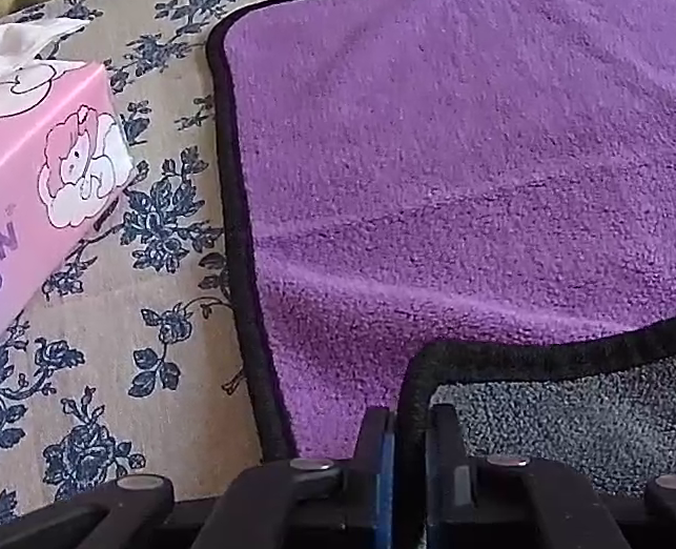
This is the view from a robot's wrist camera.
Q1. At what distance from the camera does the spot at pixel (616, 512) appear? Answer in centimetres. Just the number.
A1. 9.2

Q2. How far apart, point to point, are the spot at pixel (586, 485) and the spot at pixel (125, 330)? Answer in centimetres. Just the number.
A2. 17.4

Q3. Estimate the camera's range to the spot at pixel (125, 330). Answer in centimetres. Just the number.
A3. 23.9

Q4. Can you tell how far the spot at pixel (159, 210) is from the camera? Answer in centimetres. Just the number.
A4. 28.1

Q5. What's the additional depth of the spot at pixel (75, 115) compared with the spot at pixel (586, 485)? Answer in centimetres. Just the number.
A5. 15.3

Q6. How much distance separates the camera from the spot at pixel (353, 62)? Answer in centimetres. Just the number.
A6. 33.1

